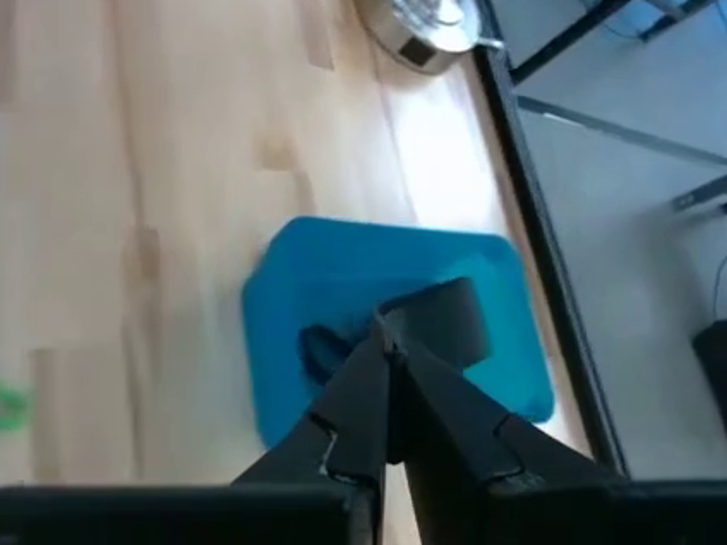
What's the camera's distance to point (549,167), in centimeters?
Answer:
~224.1 centimeters
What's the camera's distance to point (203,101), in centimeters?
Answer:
~35.9 centimeters
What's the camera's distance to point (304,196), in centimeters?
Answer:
~38.2 centimeters
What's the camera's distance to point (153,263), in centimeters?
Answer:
~30.4 centimeters
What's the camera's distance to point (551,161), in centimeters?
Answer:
~226.5 centimeters
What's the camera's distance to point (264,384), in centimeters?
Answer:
~29.8 centimeters
